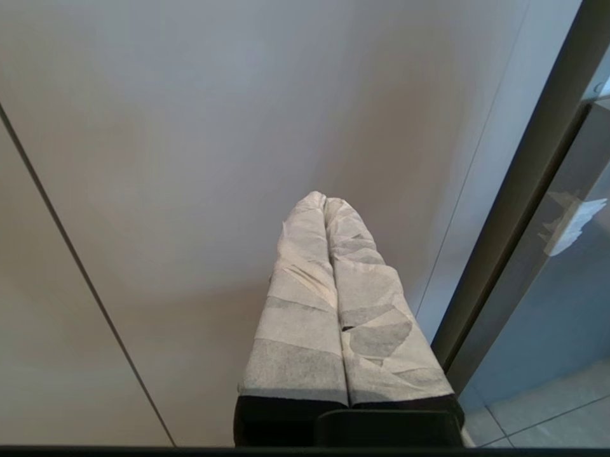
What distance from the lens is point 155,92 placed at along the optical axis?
0.322 m

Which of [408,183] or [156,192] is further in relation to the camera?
[408,183]

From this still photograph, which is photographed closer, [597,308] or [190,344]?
[190,344]

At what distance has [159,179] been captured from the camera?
1.233ft

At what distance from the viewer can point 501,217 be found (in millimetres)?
634

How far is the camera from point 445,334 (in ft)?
2.759

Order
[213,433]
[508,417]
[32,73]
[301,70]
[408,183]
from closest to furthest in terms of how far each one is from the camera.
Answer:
1. [32,73]
2. [301,70]
3. [408,183]
4. [213,433]
5. [508,417]

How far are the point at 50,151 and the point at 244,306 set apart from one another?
30.4cm

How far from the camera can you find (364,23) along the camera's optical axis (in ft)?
1.137

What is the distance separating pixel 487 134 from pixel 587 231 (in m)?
0.204

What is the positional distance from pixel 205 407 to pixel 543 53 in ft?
2.266

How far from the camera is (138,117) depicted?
0.330 metres

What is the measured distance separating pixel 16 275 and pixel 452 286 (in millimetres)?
630

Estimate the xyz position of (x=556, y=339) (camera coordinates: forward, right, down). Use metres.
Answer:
(0.829, 0.493, 0.218)

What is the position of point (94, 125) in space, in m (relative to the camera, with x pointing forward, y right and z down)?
(0.322, -0.168, -0.082)

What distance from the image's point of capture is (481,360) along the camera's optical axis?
2.507ft

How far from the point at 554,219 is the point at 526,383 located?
60.5 cm

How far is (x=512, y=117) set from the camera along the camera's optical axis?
0.494 m

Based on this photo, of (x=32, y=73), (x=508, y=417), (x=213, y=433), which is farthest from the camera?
(x=508, y=417)

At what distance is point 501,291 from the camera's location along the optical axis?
0.682 meters

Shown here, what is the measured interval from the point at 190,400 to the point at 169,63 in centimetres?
54.0

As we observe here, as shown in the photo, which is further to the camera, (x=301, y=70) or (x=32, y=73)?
(x=301, y=70)

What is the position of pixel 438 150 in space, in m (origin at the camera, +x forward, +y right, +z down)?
(0.480, 0.151, -0.090)
